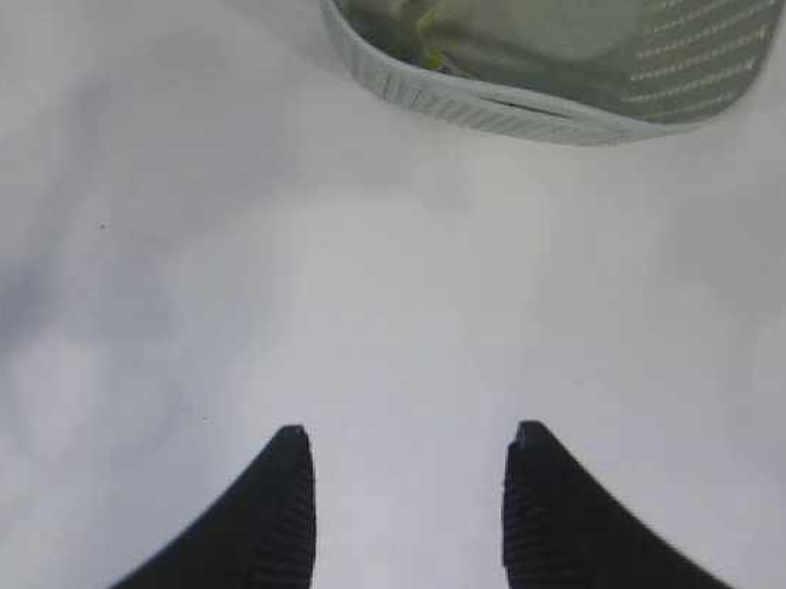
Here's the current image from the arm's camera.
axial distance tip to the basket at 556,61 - 231 mm.
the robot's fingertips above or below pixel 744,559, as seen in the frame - Above.
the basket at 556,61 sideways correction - Right 71 mm.
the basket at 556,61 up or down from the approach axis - Up.
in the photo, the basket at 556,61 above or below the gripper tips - Above.
